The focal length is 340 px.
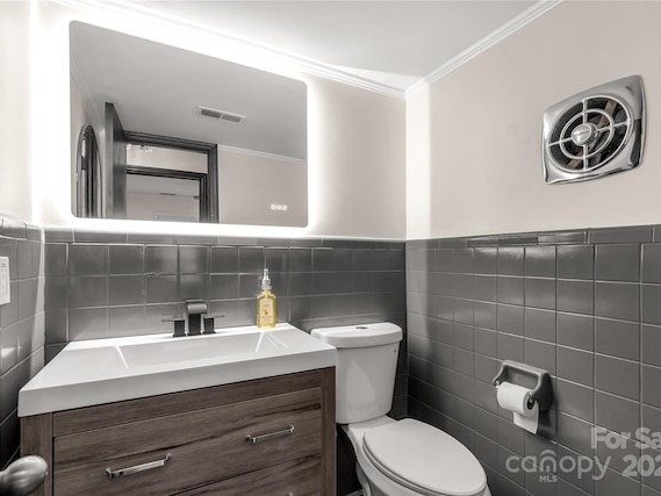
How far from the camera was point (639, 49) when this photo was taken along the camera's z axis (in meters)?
1.02

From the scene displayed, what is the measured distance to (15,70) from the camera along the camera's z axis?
104 centimetres

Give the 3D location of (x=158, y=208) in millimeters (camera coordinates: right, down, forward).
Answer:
(-697, -161, 1406)

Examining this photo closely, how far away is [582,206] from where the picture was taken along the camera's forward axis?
117cm

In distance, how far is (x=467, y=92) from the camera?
1.61 meters

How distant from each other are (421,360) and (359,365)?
0.46 m

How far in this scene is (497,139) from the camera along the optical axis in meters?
1.46

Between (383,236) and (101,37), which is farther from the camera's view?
(383,236)

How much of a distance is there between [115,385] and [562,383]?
4.64 ft

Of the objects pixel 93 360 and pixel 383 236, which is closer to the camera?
pixel 93 360

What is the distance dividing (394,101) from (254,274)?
1.25 m

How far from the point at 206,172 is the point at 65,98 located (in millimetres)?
533

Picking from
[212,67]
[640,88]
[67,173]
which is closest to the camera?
[640,88]

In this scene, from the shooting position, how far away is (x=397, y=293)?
192 cm

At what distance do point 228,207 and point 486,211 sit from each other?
115 centimetres

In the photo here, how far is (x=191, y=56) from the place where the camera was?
1460 millimetres

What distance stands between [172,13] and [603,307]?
1908 mm

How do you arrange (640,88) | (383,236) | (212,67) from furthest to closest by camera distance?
(383,236)
(212,67)
(640,88)

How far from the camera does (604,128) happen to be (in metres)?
1.09

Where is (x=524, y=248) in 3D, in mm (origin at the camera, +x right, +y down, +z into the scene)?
(772, 0, 1335)

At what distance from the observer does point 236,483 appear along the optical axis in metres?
1.01

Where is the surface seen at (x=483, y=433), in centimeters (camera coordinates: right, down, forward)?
(67, 81, 148)
